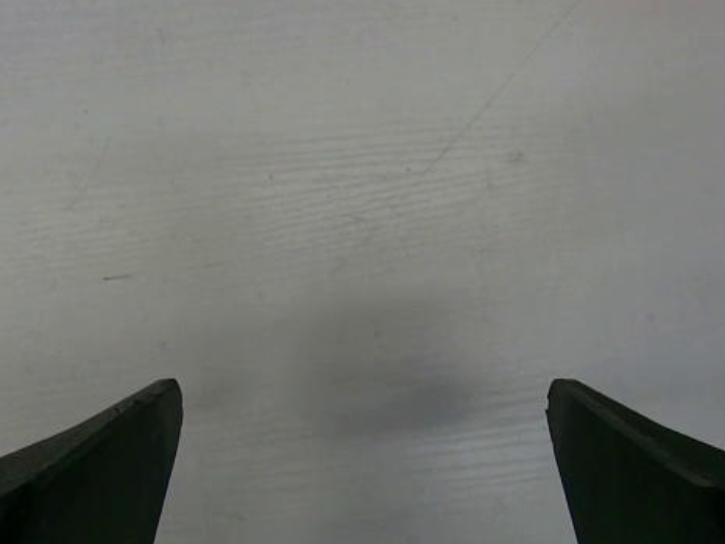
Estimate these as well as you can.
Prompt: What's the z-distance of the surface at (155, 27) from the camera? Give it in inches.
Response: approximately 8.4 inches

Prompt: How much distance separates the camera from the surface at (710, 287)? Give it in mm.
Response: approximately 215 millimetres

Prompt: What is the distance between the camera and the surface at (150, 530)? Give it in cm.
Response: approximately 12.5 centimetres

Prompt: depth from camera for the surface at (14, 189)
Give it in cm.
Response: approximately 21.7 centimetres

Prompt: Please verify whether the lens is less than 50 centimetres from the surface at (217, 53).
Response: yes

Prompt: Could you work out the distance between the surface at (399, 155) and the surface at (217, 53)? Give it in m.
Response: approximately 0.071 metres

